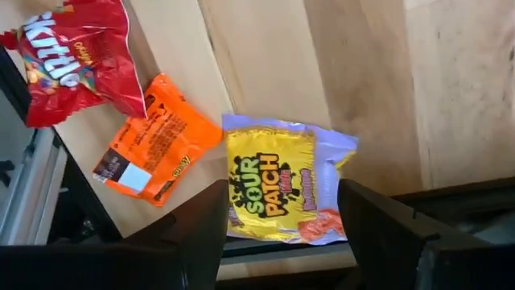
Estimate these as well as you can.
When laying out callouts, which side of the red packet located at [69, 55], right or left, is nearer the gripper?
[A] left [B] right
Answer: B
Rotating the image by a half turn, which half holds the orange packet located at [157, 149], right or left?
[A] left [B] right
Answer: B
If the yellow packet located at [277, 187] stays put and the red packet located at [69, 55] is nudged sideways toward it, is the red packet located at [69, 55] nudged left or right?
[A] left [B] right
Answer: B
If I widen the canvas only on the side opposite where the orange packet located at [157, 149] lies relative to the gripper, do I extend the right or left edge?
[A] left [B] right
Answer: B
